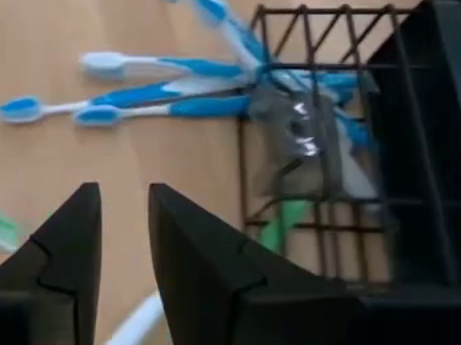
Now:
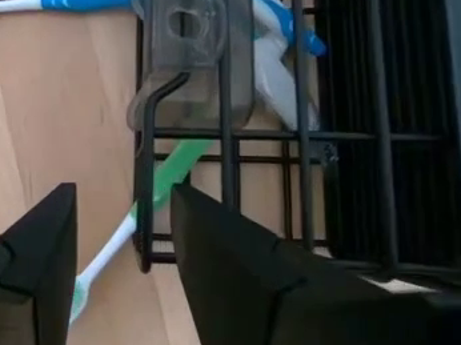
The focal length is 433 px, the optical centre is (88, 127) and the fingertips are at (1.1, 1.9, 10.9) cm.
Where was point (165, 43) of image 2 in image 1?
[283, 139]
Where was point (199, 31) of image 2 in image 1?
[304, 132]
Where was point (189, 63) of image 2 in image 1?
[302, 153]
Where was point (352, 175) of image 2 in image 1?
[411, 236]
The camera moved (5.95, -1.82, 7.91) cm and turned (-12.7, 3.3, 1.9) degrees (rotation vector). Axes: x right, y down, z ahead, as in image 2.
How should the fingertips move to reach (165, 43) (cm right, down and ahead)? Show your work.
In image 1: (283, 139)
Lens distortion: small
Corrected for the turn = (283, 139) rotated by (12.7, -3.3, -1.9) degrees = (256, 37)
Parallax in x = 256 - 165 = 91 px
Pixels from centre = 256 - 88 = 168 px
Depth = (focal length × move right - pixels from centre × move ahead) / parallax = (433 × 5.95 - 168 × 7.91) / 91 = (2576.35 - 1328.88) / 91 = 1247.47 / 91 = 13.7 cm
Right of the camera = (x - centre x) × depth / focal length = (165 - 88) × 13.7 / 433 = 2.4 cm
Down from the camera = (y - centre y) × depth / focal length = (43 - 127) × 13.7 / 433 = -2.7 cm
Offset = (right, down, depth) - fingertips = (2.4, -2.7, 13.7) - (1.1, 1.9, 10.9) = (1.3, -4.6, 2.8) cm
Between the fingers? no
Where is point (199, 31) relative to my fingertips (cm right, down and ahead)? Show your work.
In image 1: (304, 132)
Lens distortion: small
Corrected for the turn = (304, 132) rotated by (12.7, -3.3, -1.9) degrees = (277, 29)
Parallax in x = 277 - 199 = 78 px
Pixels from centre = 277 - 88 = 189 px
Depth = (focal length × move right - pixels from centre × move ahead) / parallax = (433 × 5.95 - 189 × 7.91) / 78 = (2576.35 - 1494.99) / 78 = 1081.36 / 78 = 13.9 cm
Right of the camera = (x - centre x) × depth / focal length = (199 - 88) × 13.9 / 433 = 3.6 cm
Down from the camera = (y - centre y) × depth / focal length = (31 - 127) × 13.9 / 433 = -3.1 cm
Offset = (right, down, depth) - fingertips = (3.6, -3.1, 13.9) - (1.1, 1.9, 10.9) = (2.5, -5.0, 3.0) cm
Between the fingers? no
